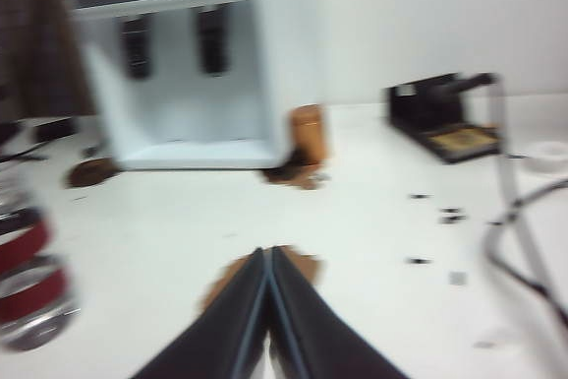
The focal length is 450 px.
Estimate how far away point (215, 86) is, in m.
0.58
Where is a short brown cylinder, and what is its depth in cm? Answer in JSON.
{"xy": [307, 118], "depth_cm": 54.6}
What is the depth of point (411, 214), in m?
0.43
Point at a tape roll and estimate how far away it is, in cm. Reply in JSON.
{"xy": [546, 157], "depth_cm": 45.6}
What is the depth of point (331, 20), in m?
0.71
